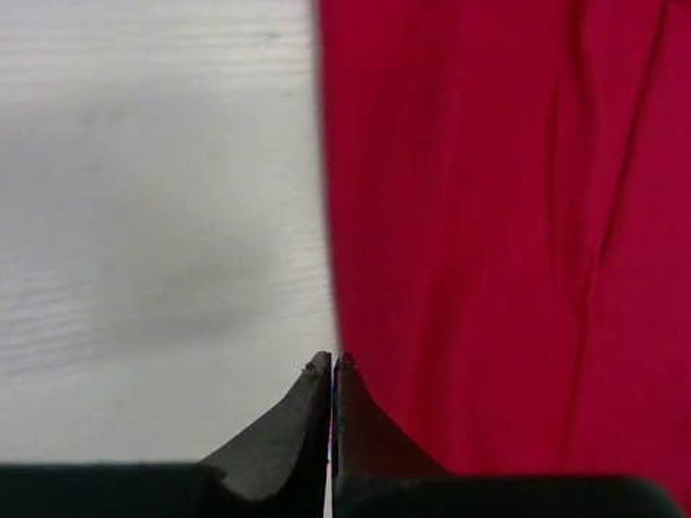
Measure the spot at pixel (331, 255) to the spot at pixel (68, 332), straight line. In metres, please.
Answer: Approximately 0.088 meters.
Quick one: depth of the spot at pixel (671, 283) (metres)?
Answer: Approximately 0.237 meters.
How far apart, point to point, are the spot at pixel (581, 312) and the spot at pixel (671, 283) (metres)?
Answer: Approximately 0.045 meters.
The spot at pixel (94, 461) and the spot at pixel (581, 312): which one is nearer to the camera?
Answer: The spot at pixel (94, 461).
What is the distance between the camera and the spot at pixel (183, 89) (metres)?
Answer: Approximately 0.173 meters.
